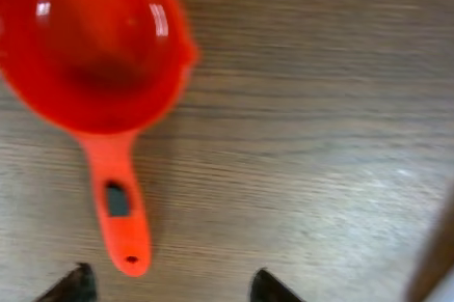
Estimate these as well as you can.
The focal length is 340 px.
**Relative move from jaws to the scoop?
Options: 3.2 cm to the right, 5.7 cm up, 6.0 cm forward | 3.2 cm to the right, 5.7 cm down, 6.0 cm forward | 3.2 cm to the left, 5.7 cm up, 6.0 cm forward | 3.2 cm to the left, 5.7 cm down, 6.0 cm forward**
3.2 cm to the left, 5.7 cm up, 6.0 cm forward

